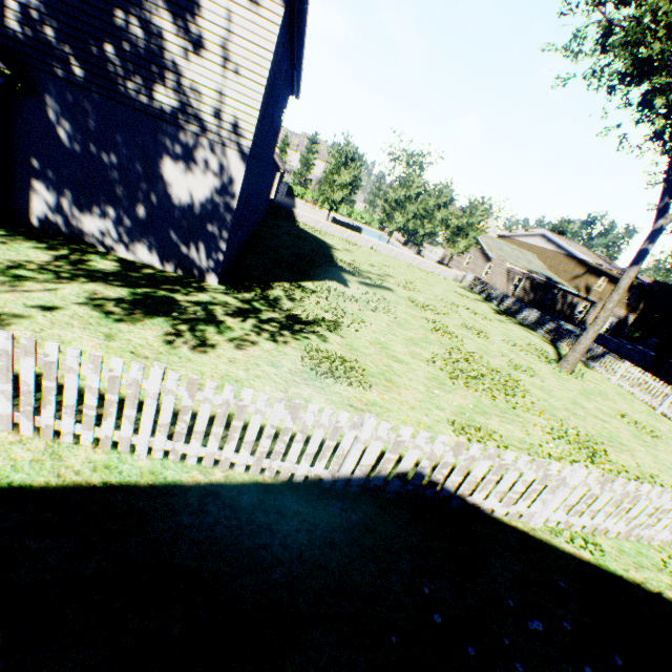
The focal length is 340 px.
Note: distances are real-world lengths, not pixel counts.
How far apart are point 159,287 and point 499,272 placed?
38.0 meters

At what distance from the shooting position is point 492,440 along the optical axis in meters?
7.52

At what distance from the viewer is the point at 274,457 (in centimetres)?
421

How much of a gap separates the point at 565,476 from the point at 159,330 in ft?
24.2

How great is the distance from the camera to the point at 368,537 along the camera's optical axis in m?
4.18

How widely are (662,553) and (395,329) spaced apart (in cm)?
832

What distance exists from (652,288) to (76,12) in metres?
54.4

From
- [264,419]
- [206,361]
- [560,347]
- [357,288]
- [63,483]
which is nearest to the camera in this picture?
[63,483]

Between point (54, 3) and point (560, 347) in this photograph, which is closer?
point (54, 3)

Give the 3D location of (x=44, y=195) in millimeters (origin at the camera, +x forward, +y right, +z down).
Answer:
(8227, -7134, -3432)

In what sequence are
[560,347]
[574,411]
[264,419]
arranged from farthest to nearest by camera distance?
[560,347]
[574,411]
[264,419]

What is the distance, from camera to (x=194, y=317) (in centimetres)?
751

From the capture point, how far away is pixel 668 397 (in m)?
15.3

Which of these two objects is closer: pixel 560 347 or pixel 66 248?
pixel 66 248

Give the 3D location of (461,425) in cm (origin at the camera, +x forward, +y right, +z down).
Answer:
(755, 282, 202)

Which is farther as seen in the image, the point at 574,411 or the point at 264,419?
the point at 574,411

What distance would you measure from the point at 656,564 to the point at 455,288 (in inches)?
980

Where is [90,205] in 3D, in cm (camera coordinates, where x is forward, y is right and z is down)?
(842, -615, -328)

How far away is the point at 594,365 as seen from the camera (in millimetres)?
18922

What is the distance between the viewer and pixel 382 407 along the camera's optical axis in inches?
277

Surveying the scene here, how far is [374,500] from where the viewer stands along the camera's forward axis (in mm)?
4738

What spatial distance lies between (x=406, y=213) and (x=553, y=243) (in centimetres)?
2610

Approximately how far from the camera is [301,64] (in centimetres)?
1127
